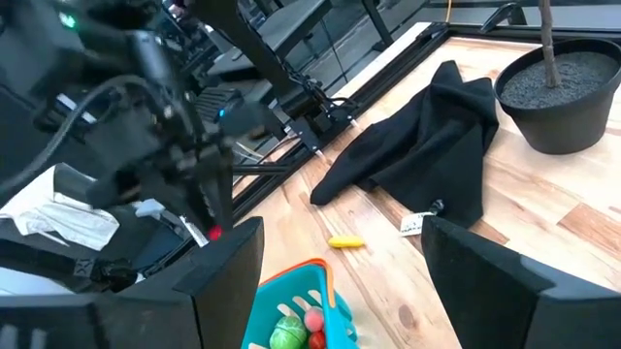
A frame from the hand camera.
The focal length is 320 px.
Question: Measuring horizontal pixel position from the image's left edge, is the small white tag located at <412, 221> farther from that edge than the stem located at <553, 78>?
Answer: no

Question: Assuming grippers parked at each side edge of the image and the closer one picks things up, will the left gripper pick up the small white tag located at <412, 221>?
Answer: no

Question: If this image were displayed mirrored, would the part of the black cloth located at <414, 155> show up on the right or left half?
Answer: left

